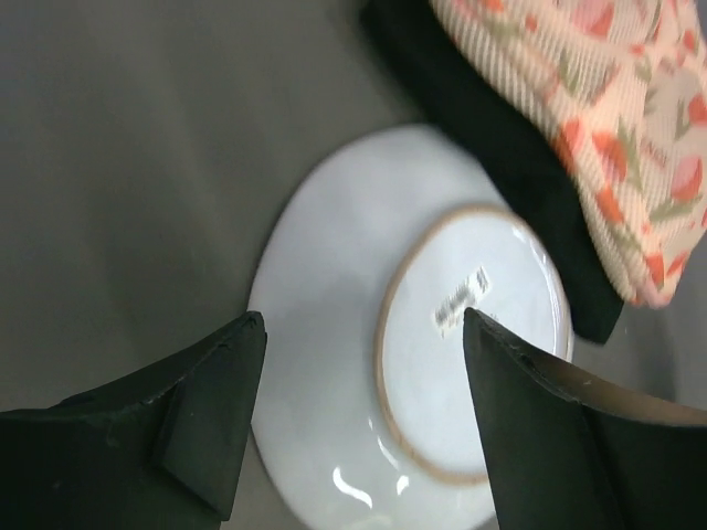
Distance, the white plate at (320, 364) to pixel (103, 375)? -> around 8.0 centimeters
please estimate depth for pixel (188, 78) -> around 15.1 centimeters
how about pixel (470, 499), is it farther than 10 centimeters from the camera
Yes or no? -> yes
